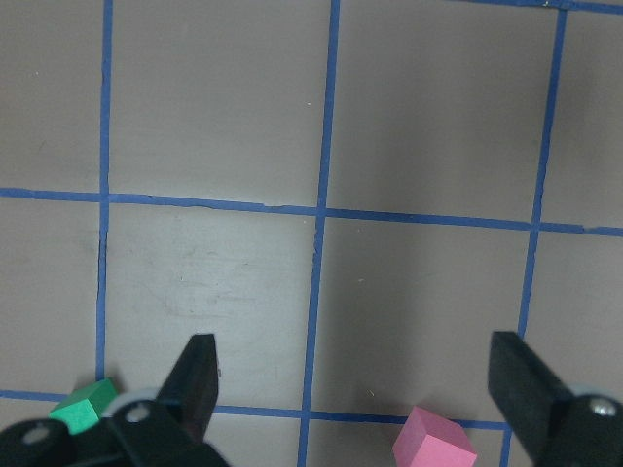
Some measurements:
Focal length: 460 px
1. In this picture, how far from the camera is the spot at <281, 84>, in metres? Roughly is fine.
Roughly 0.49 metres.
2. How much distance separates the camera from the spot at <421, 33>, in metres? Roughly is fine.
0.48 metres from the camera.
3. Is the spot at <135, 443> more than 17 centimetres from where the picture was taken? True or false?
False.
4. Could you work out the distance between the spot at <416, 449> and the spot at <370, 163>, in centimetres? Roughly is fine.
31 centimetres or so.
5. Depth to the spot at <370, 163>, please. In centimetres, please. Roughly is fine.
50 centimetres or so.
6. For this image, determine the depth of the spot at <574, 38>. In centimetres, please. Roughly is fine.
48 centimetres from the camera.
